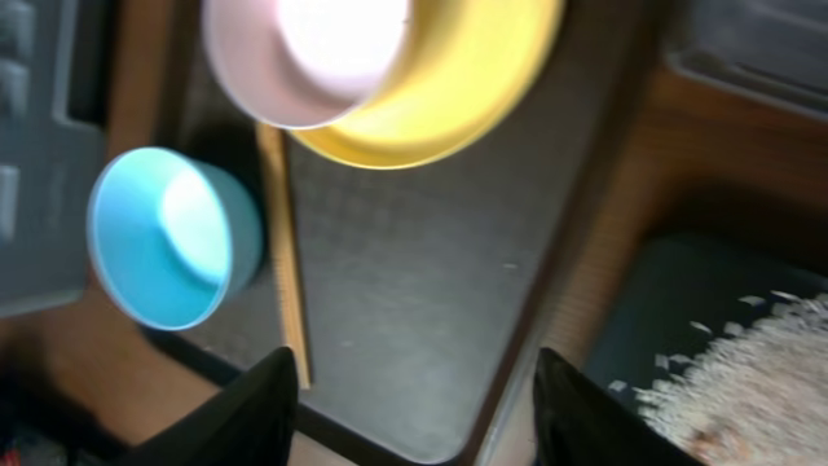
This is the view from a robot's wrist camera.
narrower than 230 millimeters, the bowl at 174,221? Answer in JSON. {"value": true}
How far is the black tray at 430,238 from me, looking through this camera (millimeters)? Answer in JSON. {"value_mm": 259}
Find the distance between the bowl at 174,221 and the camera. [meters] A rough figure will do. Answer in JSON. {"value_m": 0.32}
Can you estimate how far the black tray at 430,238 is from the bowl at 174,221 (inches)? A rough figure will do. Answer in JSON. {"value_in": 8}
